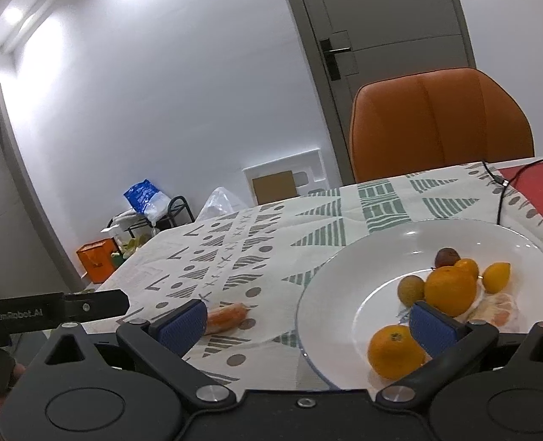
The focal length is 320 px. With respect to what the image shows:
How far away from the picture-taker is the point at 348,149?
5.419 feet

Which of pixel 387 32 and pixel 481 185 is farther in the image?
pixel 387 32

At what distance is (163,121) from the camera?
6.003 feet

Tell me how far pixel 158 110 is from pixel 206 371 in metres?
1.866

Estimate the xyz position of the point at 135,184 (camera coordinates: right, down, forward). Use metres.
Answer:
(-0.960, -0.254, 2.076)

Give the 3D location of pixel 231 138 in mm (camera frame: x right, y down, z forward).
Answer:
(-237, -472, 1784)

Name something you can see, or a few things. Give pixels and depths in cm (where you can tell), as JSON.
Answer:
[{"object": "dark round fruit", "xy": [447, 257], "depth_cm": 24.4}, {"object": "white plate", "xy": [331, 286], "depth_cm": 26.5}, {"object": "black cable", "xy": [502, 196]}, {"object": "greenish round fruit", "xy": [411, 289], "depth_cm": 22.8}, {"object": "orange", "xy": [395, 352], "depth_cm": 17.3}, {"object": "small yellow fruit", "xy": [496, 276], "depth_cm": 20.0}]

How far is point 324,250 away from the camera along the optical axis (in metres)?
0.369

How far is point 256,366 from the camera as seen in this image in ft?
0.805

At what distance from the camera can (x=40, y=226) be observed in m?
2.219

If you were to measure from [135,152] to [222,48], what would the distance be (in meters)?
0.894

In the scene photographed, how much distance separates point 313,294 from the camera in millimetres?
254

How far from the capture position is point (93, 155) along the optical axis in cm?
205.7

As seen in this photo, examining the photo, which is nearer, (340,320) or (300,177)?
(340,320)

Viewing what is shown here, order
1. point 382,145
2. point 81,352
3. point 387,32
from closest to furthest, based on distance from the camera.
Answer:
point 81,352 → point 382,145 → point 387,32

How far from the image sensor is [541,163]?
37.7cm

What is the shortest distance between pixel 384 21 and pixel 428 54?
283 millimetres

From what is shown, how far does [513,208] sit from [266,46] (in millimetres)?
1556
